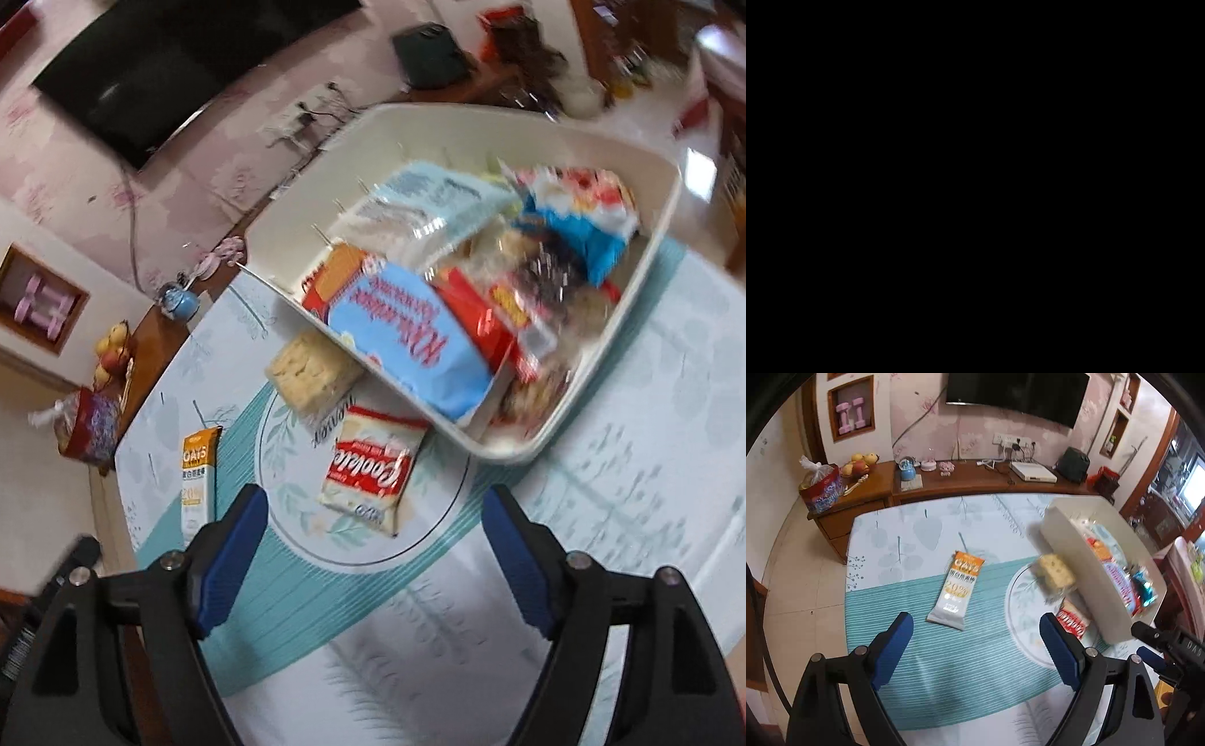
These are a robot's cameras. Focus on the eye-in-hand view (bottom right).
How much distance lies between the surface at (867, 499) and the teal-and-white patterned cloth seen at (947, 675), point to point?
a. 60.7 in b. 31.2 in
b
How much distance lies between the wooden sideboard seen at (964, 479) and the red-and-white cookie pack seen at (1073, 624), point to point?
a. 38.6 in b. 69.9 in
a
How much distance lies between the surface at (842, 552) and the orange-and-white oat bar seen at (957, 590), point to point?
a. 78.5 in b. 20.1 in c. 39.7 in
c
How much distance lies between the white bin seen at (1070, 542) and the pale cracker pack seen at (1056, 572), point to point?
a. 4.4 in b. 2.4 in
b
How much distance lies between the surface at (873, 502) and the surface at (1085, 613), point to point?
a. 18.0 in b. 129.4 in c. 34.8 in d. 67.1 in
c
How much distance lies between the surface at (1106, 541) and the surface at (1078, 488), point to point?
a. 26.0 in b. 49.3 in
b
